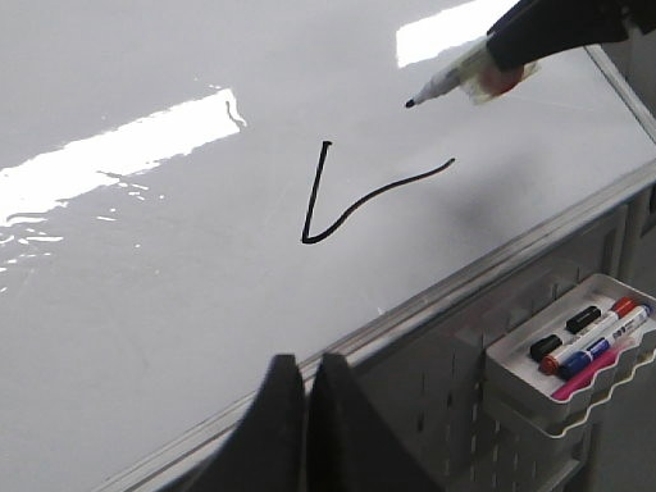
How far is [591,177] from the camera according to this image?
0.560 meters

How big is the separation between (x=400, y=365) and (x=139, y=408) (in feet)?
0.798

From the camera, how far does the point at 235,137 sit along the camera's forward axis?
429 millimetres

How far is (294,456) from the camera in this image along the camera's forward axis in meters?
0.080

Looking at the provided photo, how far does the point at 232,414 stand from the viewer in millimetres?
359

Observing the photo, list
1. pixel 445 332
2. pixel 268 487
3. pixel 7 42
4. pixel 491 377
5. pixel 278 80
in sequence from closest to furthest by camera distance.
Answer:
pixel 268 487 < pixel 7 42 < pixel 278 80 < pixel 445 332 < pixel 491 377

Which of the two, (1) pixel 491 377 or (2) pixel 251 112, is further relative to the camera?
(1) pixel 491 377

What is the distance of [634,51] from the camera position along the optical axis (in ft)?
2.041

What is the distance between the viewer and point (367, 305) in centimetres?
42.1

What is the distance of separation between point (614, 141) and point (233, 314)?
40.6cm

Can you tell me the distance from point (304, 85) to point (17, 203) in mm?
219

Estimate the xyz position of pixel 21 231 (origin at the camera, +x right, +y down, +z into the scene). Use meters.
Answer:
(-0.173, -0.008, 0.352)

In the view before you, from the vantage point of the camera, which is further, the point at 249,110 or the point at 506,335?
the point at 506,335

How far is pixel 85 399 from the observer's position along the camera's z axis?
0.335 m

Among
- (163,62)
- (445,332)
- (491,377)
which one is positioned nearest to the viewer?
(163,62)

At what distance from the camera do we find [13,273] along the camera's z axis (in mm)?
343

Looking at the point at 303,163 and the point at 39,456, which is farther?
the point at 303,163

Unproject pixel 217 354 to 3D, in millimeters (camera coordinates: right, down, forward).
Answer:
(-65, 63, 371)

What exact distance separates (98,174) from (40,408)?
13.8cm

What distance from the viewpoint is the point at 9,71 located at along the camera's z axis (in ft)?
1.251

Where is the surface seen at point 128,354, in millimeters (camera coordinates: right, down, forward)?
(-111, 60, 352)

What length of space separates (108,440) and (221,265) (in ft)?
0.383

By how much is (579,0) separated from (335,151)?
0.185 meters
